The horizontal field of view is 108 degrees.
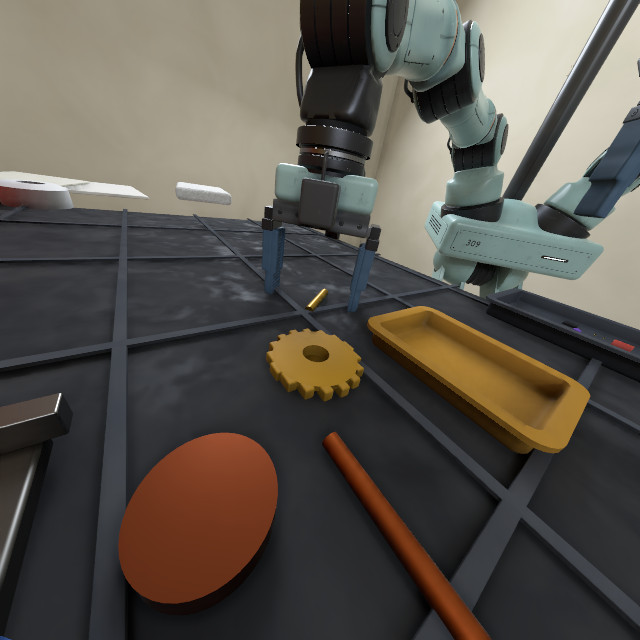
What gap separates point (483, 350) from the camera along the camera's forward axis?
0.22 metres

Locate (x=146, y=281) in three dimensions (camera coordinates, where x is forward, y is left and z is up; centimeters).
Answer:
(26.1, 19.5, 4.3)

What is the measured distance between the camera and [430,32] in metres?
0.24

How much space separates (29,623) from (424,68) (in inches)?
18.89

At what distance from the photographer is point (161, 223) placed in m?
0.51

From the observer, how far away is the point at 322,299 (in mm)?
279

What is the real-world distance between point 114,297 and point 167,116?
1.77 metres

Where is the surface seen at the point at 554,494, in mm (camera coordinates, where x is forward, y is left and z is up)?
(123, -124, -92)

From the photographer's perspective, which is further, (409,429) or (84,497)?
(409,429)

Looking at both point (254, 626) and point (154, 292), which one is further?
point (154, 292)

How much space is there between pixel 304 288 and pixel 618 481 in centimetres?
29.9

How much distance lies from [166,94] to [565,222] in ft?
6.42

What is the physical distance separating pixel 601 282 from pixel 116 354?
6.741 feet

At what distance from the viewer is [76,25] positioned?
1063 mm

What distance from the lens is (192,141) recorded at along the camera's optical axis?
4.831 ft

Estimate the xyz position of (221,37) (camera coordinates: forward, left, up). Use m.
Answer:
(1.329, 0.563, 1.616)

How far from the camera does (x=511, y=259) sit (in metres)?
0.63

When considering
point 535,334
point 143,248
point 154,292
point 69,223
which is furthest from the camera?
point 69,223

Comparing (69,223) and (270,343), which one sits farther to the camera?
(69,223)

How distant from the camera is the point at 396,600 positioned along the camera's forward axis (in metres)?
0.08

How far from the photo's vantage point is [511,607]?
0.08 meters

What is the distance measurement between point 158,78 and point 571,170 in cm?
235.2

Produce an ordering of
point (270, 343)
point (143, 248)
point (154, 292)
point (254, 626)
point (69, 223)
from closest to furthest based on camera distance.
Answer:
point (254, 626) < point (270, 343) < point (154, 292) < point (143, 248) < point (69, 223)
